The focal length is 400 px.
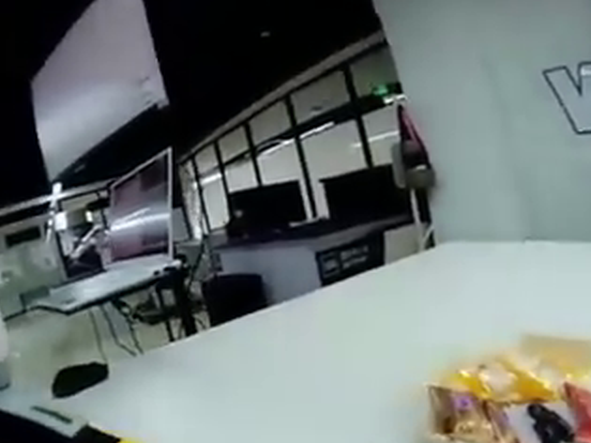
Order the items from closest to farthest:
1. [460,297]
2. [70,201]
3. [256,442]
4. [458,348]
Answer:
[256,442] → [458,348] → [460,297] → [70,201]

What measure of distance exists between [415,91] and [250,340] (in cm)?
249.1

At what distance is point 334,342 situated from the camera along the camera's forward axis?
0.530 meters

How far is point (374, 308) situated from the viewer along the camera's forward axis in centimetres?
65.4

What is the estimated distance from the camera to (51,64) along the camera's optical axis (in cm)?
89.1

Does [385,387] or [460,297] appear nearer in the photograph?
[385,387]

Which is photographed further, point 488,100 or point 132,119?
point 488,100

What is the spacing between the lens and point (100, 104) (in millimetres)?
772

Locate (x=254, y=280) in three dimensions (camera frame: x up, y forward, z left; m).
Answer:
(-0.402, 2.641, 0.280)

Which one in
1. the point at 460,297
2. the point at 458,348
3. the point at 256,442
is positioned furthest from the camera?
the point at 460,297

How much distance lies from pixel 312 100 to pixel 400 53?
5.400 ft

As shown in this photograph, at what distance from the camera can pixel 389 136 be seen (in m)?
3.592

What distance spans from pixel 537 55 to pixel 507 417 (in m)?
2.635

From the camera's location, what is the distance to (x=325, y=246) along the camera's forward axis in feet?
7.658

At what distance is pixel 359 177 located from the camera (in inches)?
138.39

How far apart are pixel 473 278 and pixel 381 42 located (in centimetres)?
311.5

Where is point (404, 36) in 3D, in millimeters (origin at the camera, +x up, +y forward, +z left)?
(1380, 2591, -816)

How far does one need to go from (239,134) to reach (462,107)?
3.322m

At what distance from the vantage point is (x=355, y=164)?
3933 millimetres

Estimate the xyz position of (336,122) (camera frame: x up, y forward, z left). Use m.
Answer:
(1.035, 4.004, -0.441)

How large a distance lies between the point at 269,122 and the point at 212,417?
15.084 ft

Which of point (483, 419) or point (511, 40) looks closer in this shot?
point (483, 419)

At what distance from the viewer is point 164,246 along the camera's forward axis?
774 mm
